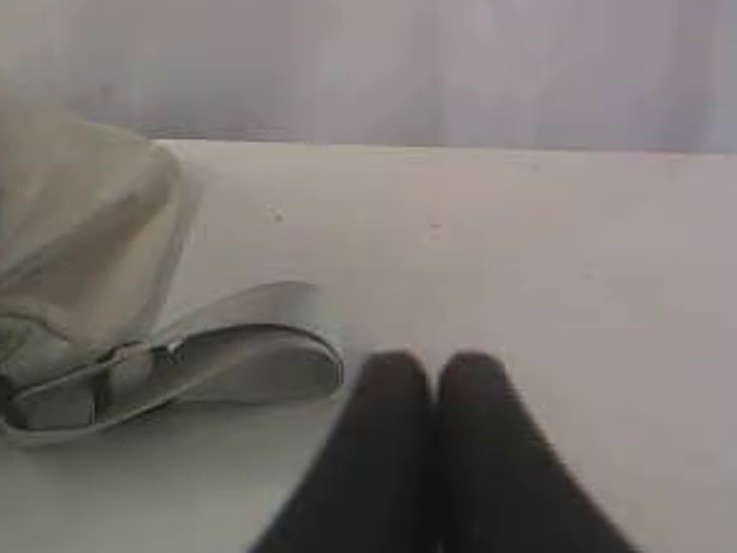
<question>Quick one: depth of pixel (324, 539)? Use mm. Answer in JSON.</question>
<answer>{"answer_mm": 88}</answer>
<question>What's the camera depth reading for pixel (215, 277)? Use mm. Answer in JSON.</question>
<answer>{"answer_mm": 610}</answer>
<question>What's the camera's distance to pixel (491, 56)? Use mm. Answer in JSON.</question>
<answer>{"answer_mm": 782}</answer>
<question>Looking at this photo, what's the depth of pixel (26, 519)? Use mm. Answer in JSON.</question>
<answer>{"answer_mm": 452}</answer>
